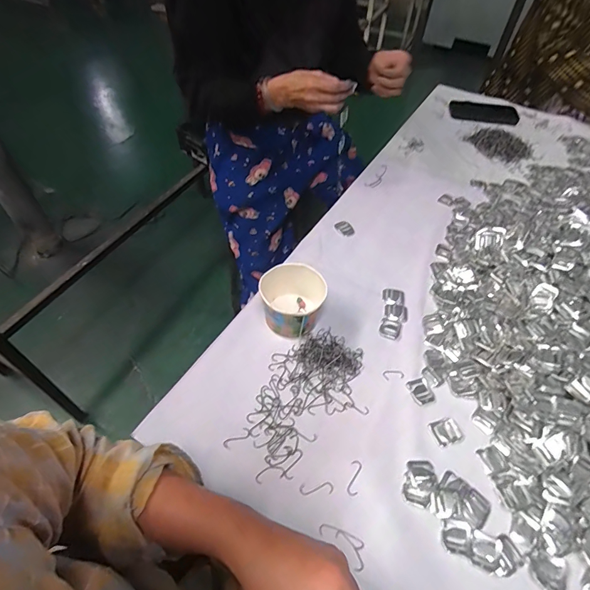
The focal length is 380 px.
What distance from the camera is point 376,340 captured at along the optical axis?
565 millimetres

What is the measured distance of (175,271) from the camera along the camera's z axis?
1664 millimetres

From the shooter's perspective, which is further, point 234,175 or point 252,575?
point 234,175

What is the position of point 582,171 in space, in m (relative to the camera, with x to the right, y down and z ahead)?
(0.644, -0.277, 0.854)

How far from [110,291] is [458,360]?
4.642ft

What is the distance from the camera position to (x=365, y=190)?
0.799m

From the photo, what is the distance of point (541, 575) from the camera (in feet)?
1.283

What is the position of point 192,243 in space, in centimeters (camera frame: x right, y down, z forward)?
(-48.1, -24.0, 176.0)

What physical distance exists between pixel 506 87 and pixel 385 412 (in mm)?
1173

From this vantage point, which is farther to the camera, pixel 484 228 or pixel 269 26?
pixel 269 26

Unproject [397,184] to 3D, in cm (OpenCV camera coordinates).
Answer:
(22.1, -23.9, 81.6)

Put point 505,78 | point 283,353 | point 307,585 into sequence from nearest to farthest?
1. point 307,585
2. point 283,353
3. point 505,78

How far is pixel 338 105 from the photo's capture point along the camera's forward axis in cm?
70.0

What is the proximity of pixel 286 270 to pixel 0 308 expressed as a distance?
5.311ft

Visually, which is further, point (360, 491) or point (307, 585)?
point (360, 491)

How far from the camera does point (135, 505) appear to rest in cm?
30.5

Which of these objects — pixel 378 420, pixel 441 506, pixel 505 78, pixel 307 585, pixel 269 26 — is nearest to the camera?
pixel 307 585

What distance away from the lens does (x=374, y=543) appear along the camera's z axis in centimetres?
40.4

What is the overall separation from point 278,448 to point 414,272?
370mm

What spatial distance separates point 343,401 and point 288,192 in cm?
63.3

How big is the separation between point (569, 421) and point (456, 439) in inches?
5.22

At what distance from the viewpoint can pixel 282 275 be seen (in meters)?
0.557

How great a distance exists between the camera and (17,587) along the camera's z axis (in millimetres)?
173
